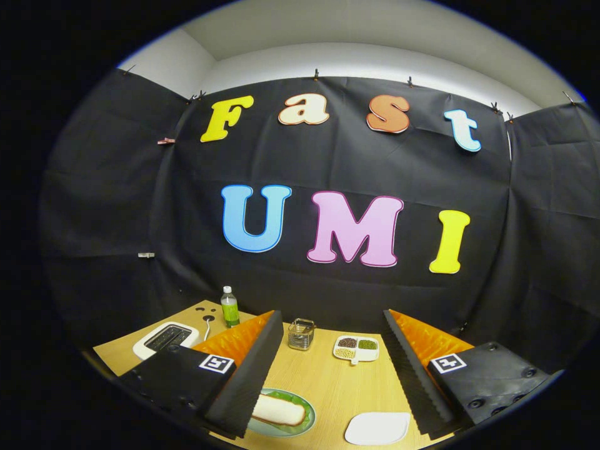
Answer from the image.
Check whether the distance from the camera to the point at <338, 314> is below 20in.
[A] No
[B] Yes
[A] No
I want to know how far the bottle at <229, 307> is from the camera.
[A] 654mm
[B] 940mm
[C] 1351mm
[A] 654mm
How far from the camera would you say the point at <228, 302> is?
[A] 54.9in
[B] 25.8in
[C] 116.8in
[B] 25.8in
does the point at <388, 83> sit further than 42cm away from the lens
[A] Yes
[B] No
[A] Yes
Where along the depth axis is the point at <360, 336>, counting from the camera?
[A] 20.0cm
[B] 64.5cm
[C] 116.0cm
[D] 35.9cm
[B] 64.5cm
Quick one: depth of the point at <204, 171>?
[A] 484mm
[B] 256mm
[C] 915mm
[C] 915mm
